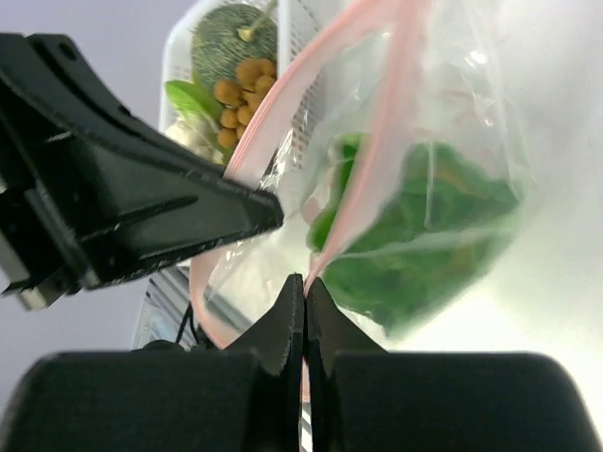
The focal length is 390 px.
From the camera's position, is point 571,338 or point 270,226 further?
point 571,338

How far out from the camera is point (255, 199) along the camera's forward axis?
0.16 metres

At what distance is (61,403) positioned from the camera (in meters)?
0.03

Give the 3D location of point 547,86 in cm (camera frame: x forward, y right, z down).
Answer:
(30.9, 19.9, -11.2)

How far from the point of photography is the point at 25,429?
3.1 centimetres

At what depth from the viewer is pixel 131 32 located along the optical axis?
0.60 m

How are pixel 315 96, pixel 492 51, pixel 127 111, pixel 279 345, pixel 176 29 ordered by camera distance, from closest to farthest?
pixel 279 345, pixel 127 111, pixel 492 51, pixel 315 96, pixel 176 29

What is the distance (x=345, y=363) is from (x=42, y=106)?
0.15m

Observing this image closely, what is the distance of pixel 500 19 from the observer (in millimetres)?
342

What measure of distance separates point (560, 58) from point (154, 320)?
2.388 ft

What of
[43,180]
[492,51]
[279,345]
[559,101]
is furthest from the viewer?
[492,51]

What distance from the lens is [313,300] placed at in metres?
0.12

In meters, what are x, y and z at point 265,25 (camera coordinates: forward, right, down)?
(0.460, -0.042, -0.235)

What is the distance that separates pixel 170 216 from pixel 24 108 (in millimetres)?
63

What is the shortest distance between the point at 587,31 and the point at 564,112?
0.06m

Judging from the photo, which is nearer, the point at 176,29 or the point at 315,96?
the point at 315,96

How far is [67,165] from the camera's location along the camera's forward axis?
0.504 ft

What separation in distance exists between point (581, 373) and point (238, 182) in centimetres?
28.4

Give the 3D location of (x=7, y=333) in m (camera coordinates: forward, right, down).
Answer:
(0.634, -0.480, 0.175)

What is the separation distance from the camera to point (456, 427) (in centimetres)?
3.0

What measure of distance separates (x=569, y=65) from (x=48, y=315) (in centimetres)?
79.6

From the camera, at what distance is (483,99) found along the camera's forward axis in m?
0.34

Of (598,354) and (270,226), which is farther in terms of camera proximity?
(598,354)
